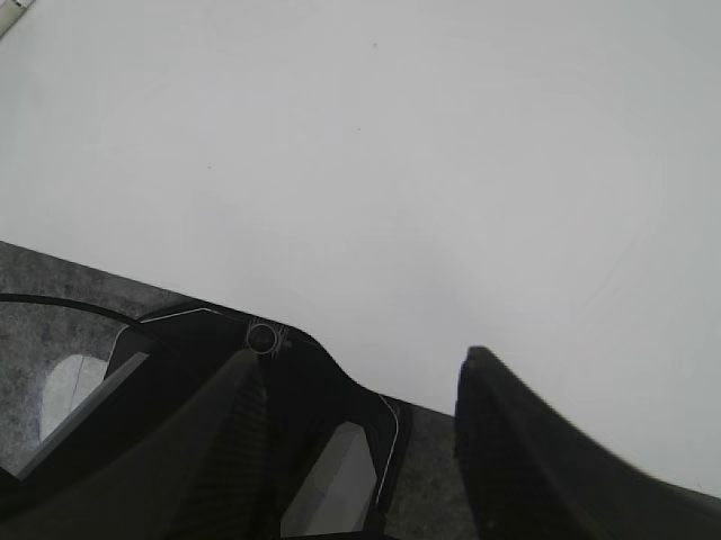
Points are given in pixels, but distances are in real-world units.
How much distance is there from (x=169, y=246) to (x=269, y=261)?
0.069 meters

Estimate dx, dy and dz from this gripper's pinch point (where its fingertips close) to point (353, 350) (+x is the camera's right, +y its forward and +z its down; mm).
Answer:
(-5, 228, 39)

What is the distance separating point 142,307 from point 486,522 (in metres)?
1.174

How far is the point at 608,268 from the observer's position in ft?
1.102

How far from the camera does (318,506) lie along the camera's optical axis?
0.709 metres

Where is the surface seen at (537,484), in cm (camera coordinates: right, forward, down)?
(2.3, 7.2, 3.1)

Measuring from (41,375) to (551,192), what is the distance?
120.3 cm

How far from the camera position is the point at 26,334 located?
3.911 feet

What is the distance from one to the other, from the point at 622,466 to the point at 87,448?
0.675 metres

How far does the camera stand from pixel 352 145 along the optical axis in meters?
0.360

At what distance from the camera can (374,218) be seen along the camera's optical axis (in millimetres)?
354

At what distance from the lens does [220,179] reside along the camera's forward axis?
0.367 m

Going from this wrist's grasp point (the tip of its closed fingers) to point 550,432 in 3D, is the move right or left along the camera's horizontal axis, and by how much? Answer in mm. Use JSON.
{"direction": "right", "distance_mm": 29}

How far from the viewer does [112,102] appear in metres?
0.380

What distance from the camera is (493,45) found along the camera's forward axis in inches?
13.97

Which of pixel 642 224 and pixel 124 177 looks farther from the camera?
pixel 124 177

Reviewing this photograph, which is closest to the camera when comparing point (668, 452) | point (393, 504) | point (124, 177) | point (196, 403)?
point (196, 403)

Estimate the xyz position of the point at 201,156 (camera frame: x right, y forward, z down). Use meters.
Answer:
(-0.108, 0.370, -0.061)

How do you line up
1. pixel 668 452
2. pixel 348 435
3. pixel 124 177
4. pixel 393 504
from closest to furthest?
pixel 668 452
pixel 124 177
pixel 348 435
pixel 393 504

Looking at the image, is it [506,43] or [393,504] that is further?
[393,504]

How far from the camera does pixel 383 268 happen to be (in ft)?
1.152

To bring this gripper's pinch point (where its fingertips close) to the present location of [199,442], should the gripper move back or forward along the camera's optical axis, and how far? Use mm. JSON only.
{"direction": "back", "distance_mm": 40}

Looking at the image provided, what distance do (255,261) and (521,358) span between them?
0.178 m

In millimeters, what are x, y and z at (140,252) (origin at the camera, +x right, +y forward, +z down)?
(-148, 370, 3)

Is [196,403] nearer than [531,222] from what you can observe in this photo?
Yes

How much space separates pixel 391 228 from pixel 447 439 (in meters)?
0.813

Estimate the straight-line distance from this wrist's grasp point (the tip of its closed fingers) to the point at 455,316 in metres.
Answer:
0.230
